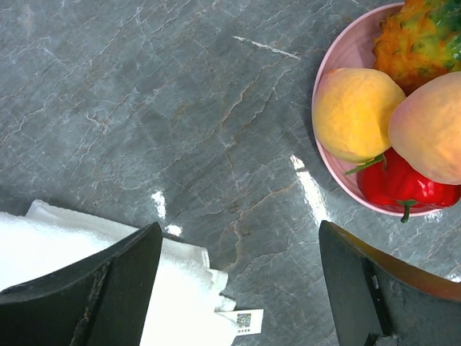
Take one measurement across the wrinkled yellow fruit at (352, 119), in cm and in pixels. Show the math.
Real size ≈ 7.2 cm
Endpoints: (341, 158), (368, 69)
Size in pixels = √((368 - 341)² + (158 - 69)²) = 93 px
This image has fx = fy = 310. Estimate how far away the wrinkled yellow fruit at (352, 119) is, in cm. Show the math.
Depth = focal length × real size / size in pixels = 310 × 7.2 / 93 = 24.0 cm
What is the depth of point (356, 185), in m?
0.300
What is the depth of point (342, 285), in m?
0.115
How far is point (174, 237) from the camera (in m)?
0.297
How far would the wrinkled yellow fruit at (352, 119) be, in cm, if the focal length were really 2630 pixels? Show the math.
Depth = focal length × real size / size in pixels = 2630 × 7.2 / 93 = 203.6 cm
